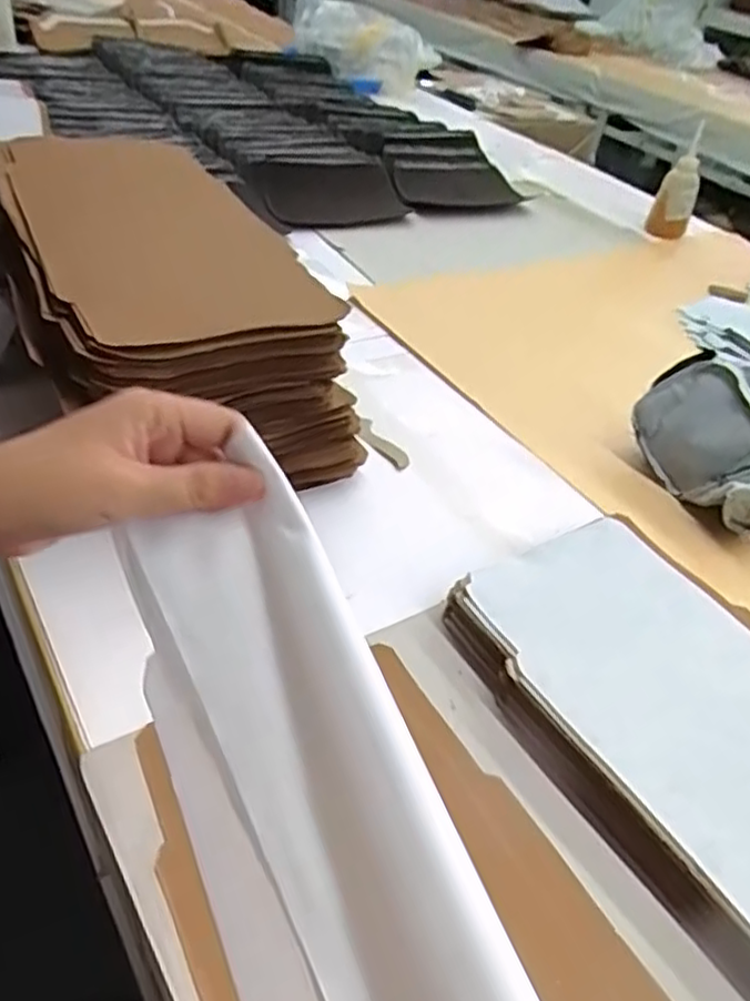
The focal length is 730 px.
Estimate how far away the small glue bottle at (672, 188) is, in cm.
121.0
